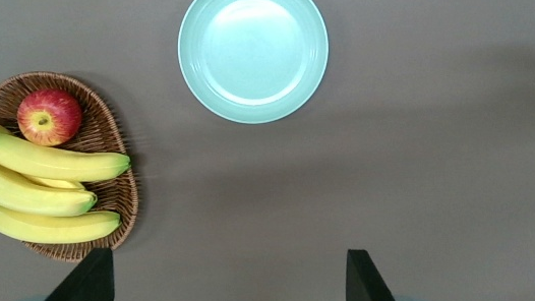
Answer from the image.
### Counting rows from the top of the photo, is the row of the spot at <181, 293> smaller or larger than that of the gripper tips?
larger

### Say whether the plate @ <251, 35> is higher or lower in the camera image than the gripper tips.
higher

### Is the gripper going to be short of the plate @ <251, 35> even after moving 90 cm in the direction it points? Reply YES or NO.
NO

